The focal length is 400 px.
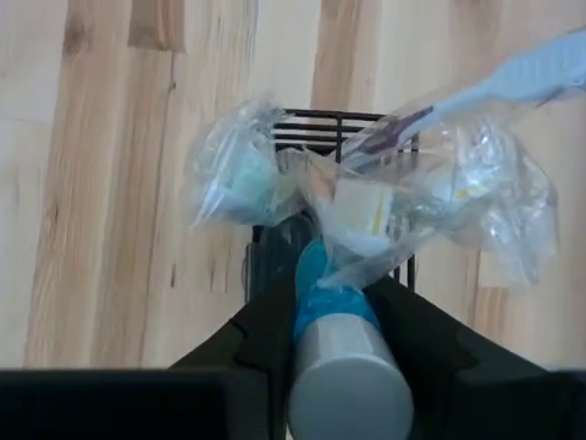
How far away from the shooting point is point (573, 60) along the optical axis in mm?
98

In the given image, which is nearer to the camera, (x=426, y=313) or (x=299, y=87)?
(x=426, y=313)

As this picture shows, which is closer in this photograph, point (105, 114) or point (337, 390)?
point (337, 390)

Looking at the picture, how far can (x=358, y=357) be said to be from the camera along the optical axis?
2.58 inches

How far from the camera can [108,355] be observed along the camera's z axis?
0.268 m

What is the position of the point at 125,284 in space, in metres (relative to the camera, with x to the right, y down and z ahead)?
(-0.114, 0.044, 0.270)

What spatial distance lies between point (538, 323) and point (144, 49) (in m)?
0.340

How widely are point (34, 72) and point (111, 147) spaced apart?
0.074 meters

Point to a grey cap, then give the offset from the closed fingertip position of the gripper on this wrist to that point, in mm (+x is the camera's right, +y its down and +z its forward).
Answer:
[335,336], offset (-3, 2, -36)

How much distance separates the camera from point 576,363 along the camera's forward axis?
28.0 centimetres

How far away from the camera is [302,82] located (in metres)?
0.280

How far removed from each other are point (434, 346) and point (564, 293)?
10.94 inches

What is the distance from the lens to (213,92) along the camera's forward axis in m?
0.277

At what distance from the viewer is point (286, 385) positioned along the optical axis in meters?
0.070

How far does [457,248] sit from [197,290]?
18.5cm

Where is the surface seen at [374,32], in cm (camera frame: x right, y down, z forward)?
(5.8, -13.4, 28.3)

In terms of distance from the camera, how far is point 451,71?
0.932 ft

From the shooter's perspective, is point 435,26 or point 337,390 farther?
point 435,26
